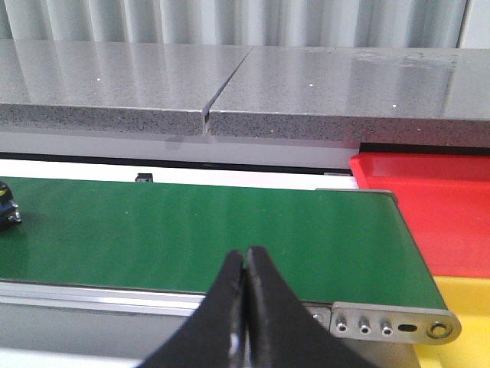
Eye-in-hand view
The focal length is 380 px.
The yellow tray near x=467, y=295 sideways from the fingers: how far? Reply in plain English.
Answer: Centering the tool tip on the yellow tray calls for a sideways translation of 187 millimeters right.
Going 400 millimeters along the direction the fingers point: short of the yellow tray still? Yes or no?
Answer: No.
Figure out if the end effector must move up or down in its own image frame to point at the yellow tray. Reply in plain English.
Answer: To aim directly at the yellow tray, the end effector must shift, in its own camera frame, down.
